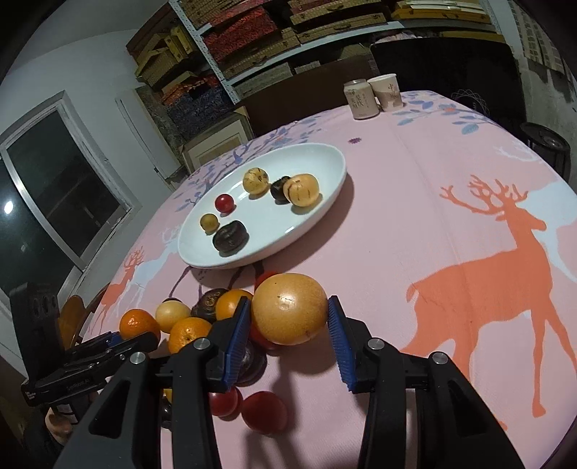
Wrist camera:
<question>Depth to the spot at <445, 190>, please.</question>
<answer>It's 18.4 cm away.</answer>
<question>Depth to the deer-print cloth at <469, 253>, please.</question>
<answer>It's 13.3 cm away.</answer>
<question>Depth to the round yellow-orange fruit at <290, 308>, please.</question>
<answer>It's 10.8 cm away.</answer>
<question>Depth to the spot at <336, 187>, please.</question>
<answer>It's 20.9 cm away.</answer>
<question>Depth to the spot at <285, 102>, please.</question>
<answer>It's 115.4 cm away.</answer>
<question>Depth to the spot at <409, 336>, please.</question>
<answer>It's 12.0 cm away.</answer>
